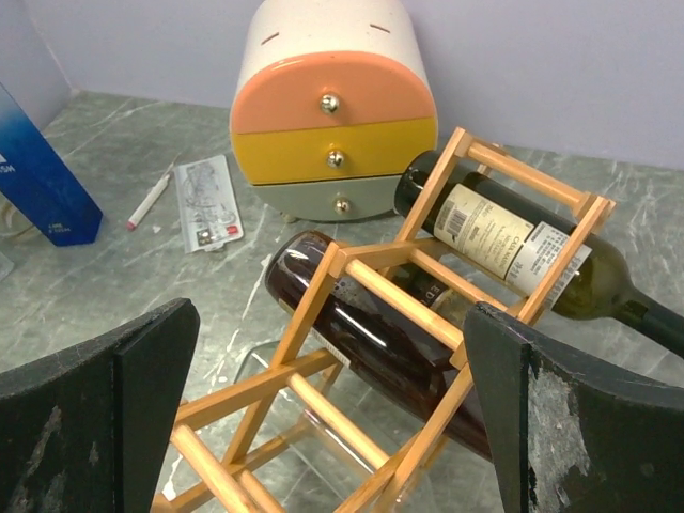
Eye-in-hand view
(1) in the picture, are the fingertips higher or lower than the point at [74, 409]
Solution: Higher.
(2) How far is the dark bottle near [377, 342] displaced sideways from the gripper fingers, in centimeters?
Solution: 2.9 centimeters right.
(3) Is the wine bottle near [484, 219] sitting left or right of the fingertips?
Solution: Right.
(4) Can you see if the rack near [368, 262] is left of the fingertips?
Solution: No.
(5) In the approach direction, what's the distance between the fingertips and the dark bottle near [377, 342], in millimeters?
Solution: 96 millimeters.
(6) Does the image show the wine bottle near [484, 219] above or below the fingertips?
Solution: Above.
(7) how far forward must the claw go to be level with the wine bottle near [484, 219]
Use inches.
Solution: 7.9 inches.
